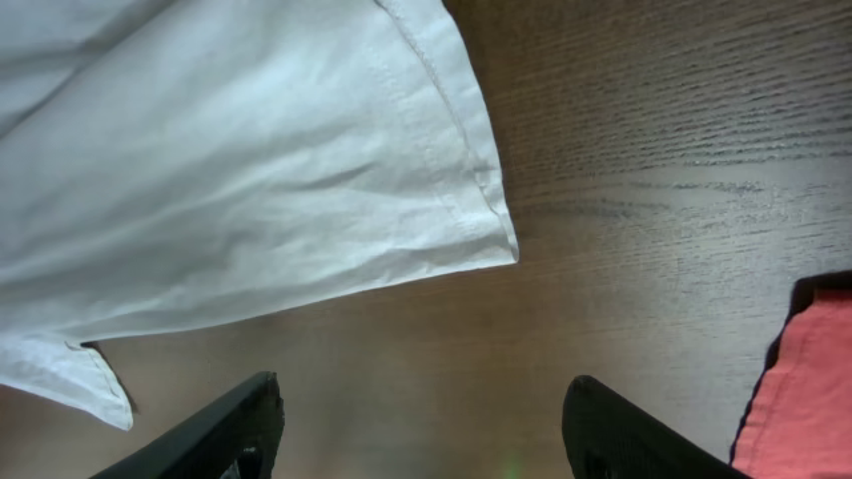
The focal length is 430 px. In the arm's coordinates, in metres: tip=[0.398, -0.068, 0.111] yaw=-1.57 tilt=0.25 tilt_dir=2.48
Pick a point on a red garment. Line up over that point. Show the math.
Red garment: pixel (794, 443)
Spot straight below the gripper: (465, 160)
Error right in the image ~ 0.213 m
Error up in the image ~ -0.173 m
Image right, in the arm's axes = (cos(yaw), sin(yaw)) = (cos(-1.57), sin(-1.57)) = (0.001, -1.000)
Image up, in the arm's axes = (-sin(yaw), cos(yaw)) = (1.000, 0.001)
Move = error right * image right + error up * image up = 0.213 * (0.001, -1.000) + (-0.173) * (1.000, 0.001) = (-0.173, -0.213) m
Goal = tip + move = (0.398, -0.068) + (-0.173, -0.213) = (0.225, -0.281) m
Length of the move = sqrt((-0.173)**2 + (-0.213)**2) = 0.274 m
Lined up already (within 0.02 m)? 0.274 >= 0.02, so no
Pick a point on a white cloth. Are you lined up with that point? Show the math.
White cloth: pixel (249, 166)
Spot straight below the gripper: (465, 160)
Error right in the image ~ -0.106 m
Error up in the image ~ -0.012 m
Image right, in the arm's axes = (cos(yaw), sin(yaw)) = (cos(-1.57), sin(-1.57)) = (0.001, -1.000)
Image up, in the arm's axes = (-sin(yaw), cos(yaw)) = (1.000, 0.001)
Move = error right * image right + error up * image up = -0.106 * (0.001, -1.000) + (-0.012) * (1.000, 0.001) = (-0.012, 0.106) m
Goal = tip + move = (0.398, -0.068) + (-0.012, 0.106) = (0.386, 0.038) m
Length of the move = sqrt((-0.012)**2 + 0.106**2) = 0.107 m
Lined up (within 0.02 m)? 0.107 >= 0.02, so no
